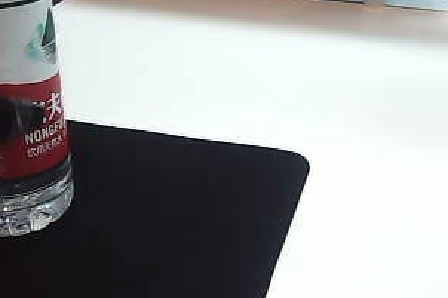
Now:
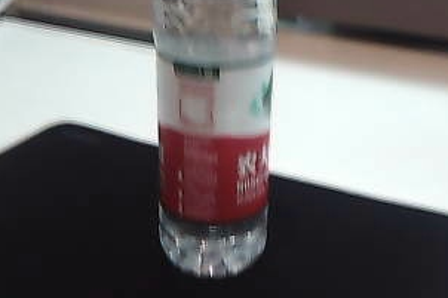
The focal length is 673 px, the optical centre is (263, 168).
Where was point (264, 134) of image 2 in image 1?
[52, 79]
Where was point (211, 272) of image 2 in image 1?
[13, 232]
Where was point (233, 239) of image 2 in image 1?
[35, 195]
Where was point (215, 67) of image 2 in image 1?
out of view
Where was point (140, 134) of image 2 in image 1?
out of view
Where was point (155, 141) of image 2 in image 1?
out of view
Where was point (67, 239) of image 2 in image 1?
out of view
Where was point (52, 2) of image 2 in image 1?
out of view
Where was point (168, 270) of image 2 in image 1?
out of view
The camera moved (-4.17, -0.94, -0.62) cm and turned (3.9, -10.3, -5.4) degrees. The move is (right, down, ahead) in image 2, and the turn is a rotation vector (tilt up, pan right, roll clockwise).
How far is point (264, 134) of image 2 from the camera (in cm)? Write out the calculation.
Same point in image 1: (52, 79)
Lens distortion: small
With the camera's turn undone = (52, 79) rotated by (-3.9, 10.3, 5.4) degrees = (187, 115)
Shift in x = 187 - 264 = -77 px
Pixels from centre = 187 - 263 = -76 px
Depth = (focal length · move right - pixels from centre · move ahead) / shift = (673 · (-4.17) - (-76) · (-0.62)) / (-77) = (-2806.41 - 47.12) / (-77) = -2853.53 / (-77) = 37.1 cm
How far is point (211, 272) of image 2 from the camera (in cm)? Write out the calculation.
Same point in image 1: (13, 232)
Lens distortion: small
With the camera's turn undone = (13, 232) rotated by (-3.9, 10.3, 5.4) degrees = (135, 257)
Shift in x = 135 - 211 = -76 px
Pixels from centre = 135 - 263 = -128 px
Depth = (focal length · move right - pixels from centre · move ahead) / shift = (673 · (-4.17) - (-128) · (-0.62)) / (-76) = (-2806.41 - 79.36) / (-76) = -2885.77 / (-76) = 38.0 cm
